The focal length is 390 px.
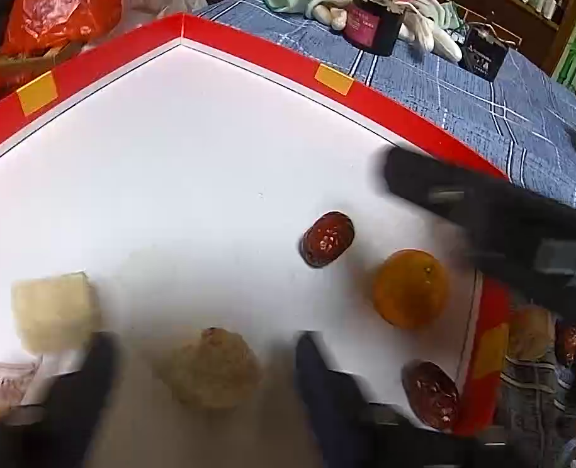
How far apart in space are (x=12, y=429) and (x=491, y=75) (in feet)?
1.769

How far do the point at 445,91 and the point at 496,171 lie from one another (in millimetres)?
161

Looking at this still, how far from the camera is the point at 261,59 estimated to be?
0.833 feet

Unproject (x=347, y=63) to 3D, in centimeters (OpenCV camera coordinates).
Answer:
(6.0, -15.2, 32.6)

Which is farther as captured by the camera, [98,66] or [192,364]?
[98,66]

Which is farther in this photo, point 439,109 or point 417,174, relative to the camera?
point 439,109

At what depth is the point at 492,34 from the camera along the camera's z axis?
1.331 ft

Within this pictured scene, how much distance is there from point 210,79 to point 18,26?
0.625m

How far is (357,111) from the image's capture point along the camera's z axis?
0.250 meters

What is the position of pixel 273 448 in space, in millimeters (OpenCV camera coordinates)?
(-2, 73, 118)

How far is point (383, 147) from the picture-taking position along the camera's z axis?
244 millimetres

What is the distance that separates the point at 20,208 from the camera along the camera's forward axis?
0.146 m

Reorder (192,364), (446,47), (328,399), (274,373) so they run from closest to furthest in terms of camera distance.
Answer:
(328,399) → (192,364) → (274,373) → (446,47)

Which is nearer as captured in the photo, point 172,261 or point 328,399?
point 328,399

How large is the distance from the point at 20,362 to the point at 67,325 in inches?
1.34

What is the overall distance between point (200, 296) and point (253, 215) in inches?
1.94

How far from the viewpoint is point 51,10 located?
560 mm

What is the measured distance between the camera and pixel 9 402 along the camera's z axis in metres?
0.080

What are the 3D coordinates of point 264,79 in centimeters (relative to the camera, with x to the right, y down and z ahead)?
(-1.3, -10.8, 25.9)

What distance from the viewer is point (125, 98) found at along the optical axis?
0.211 metres

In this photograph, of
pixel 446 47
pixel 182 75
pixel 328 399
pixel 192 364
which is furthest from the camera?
pixel 446 47

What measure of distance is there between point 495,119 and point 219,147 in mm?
294

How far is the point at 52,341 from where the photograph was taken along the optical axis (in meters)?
0.100
